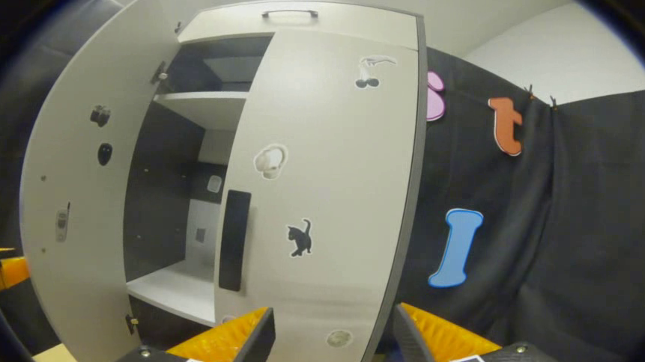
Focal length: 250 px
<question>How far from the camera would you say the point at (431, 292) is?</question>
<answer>67.5 centimetres.</answer>
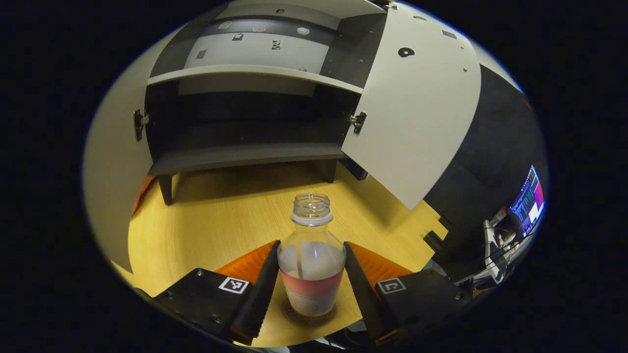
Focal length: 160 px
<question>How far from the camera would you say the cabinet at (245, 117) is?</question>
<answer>44.5 centimetres.</answer>
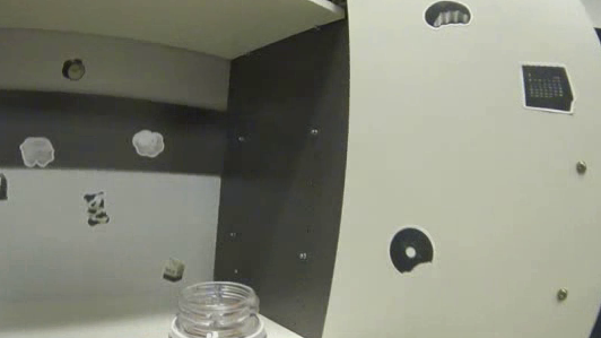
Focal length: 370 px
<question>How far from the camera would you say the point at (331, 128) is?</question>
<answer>37.9 centimetres.</answer>
